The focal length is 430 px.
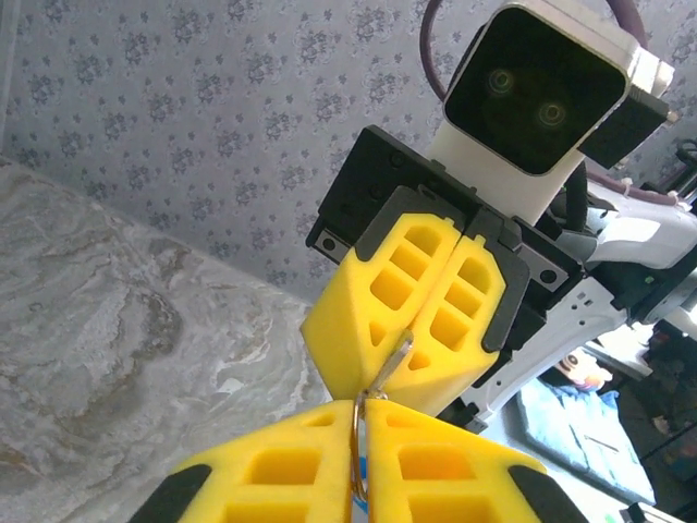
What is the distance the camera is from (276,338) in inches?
24.92

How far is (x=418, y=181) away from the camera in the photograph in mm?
158

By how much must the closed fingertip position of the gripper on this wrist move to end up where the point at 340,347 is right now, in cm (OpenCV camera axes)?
(-0.5, -1.3, 2.0)

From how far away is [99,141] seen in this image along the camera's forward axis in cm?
70.0

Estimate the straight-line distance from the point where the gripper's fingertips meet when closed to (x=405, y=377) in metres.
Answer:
0.019

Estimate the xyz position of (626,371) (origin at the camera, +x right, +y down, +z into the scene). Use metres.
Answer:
(0.792, 0.315, 1.227)

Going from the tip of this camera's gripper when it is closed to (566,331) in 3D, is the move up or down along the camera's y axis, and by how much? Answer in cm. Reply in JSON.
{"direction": "down", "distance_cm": 3.9}

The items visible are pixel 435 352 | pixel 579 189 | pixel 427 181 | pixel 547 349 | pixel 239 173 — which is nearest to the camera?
pixel 435 352

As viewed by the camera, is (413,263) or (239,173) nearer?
(413,263)

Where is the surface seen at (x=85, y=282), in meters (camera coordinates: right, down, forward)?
(-0.339, 0.026, 0.534)

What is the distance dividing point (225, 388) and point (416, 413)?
19.04 inches

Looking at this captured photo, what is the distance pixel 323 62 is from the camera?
0.630 metres

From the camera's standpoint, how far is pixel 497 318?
12.5cm

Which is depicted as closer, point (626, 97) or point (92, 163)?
point (626, 97)

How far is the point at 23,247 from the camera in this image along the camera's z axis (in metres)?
0.529

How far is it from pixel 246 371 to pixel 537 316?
455 millimetres

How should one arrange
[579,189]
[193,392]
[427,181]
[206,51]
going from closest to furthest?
[427,181], [579,189], [193,392], [206,51]

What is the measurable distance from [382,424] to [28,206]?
0.695 meters

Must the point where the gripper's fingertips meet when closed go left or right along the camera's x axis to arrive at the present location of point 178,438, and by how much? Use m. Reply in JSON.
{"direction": "left", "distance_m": 0.183}

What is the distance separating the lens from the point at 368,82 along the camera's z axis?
0.640m

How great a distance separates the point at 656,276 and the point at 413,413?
17.54 inches

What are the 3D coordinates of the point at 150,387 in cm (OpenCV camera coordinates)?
(-22.4, 13.8, 46.9)

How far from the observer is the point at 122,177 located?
2.389 ft

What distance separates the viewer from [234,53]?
24.75 inches

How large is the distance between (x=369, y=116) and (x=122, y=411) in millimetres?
515

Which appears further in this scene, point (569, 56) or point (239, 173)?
point (239, 173)

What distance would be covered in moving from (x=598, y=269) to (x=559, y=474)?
0.444m
